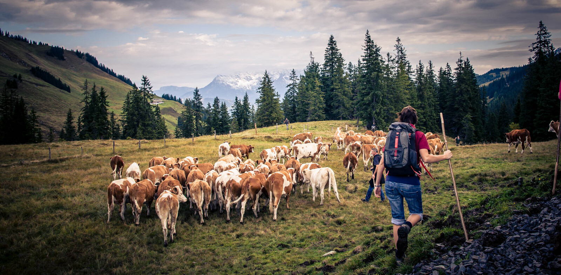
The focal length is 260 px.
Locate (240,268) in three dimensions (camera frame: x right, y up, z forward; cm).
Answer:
(-116, -380, 760)

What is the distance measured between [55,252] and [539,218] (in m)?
12.9

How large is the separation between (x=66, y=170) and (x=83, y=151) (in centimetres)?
1161

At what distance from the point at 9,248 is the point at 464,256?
1272 cm

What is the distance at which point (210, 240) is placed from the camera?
9648mm

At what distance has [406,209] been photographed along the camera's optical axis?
33.2 feet

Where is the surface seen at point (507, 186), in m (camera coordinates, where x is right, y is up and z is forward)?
(8.34, -1.81, 9.61)

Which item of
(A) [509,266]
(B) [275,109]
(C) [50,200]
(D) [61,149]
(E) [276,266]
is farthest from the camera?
(B) [275,109]

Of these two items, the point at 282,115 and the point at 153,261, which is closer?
the point at 153,261

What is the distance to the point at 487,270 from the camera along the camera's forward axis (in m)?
3.76

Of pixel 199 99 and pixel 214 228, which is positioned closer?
pixel 214 228

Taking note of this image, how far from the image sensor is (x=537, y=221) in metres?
4.59

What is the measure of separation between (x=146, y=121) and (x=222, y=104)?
73.2ft

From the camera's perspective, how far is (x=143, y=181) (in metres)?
11.6

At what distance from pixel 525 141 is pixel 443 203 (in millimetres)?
14369

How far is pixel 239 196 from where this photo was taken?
1157 centimetres

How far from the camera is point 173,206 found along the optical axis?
9.62 meters

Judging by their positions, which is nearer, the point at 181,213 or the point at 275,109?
the point at 181,213

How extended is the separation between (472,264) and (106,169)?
23.6m

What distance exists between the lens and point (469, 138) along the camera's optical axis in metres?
53.2

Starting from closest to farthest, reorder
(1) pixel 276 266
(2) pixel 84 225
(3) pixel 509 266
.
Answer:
(3) pixel 509 266, (1) pixel 276 266, (2) pixel 84 225

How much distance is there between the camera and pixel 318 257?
24.8 ft

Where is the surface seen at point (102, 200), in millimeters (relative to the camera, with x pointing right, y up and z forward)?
(-9198, -3253, 13500)
